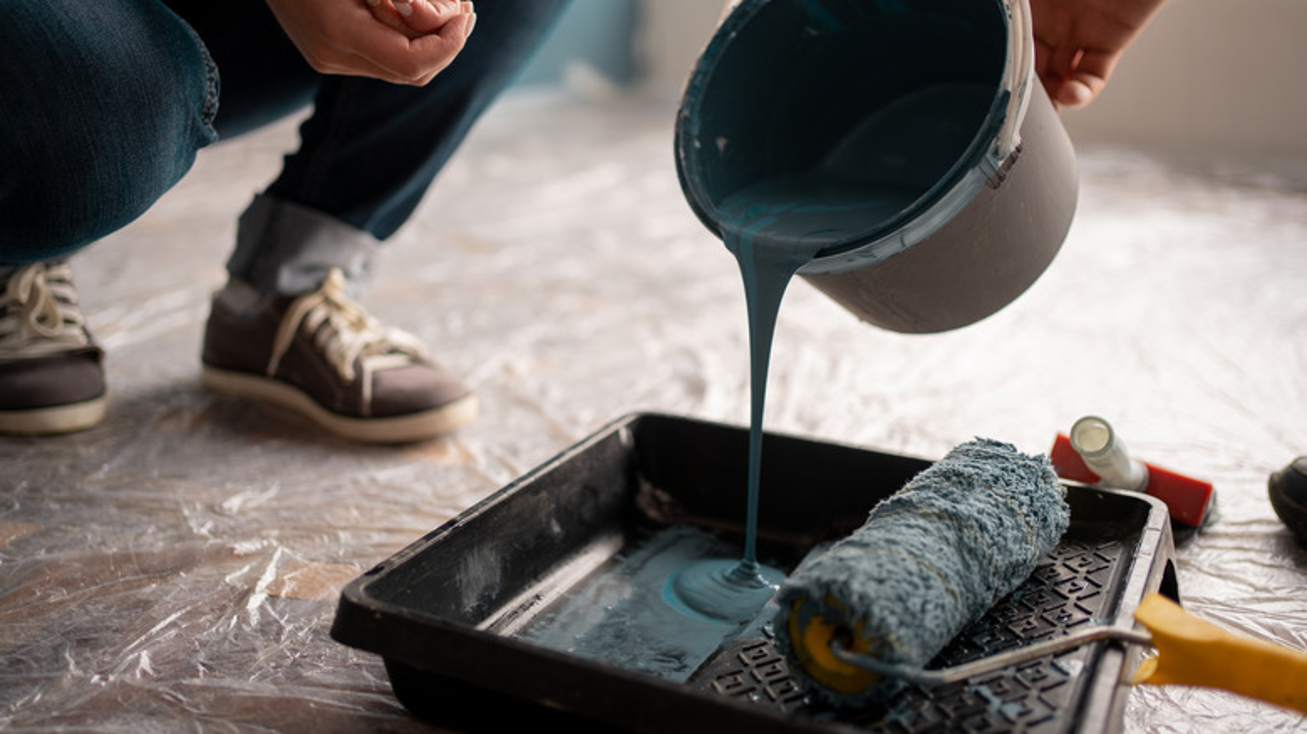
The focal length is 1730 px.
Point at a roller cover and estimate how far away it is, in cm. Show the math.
Pixel: (922, 567)
Edge pixels: (791, 671), (1049, 466)
Size in the image = √((1049 - 791)² + (671 - 466)²) = 330 px
Real size ≈ 19.4 cm
Depth = focal length × real size / size in the image = 1730 × 19.4 / 330 = 101.7 cm
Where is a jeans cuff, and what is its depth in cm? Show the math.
Pixel: (297, 248)
Edge pixels: (237, 242), (372, 255)
Size in the image = √((372 - 237)² + (255 - 242)²) = 136 px
Real size ≈ 11.4 cm
Depth = focal length × real size / size in the image = 1730 × 11.4 / 136 = 145.0 cm
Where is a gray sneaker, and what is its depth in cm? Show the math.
Pixel: (329, 364)
Edge pixels: (208, 320), (473, 414)
Size in the image = √((473 - 208)² + (414 - 320)²) = 281 px
Real size ≈ 23.7 cm
Depth = focal length × real size / size in the image = 1730 × 23.7 / 281 = 145.9 cm
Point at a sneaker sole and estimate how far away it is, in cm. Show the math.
Pixel: (344, 423)
Edge pixels: (203, 382), (475, 419)
Size in the image = √((475 - 203)² + (419 - 382)²) = 275 px
Real size ≈ 22.8 cm
Depth = focal length × real size / size in the image = 1730 × 22.8 / 275 = 143.4 cm
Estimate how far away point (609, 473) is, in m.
1.252
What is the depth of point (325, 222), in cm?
144.8
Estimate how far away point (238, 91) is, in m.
1.374
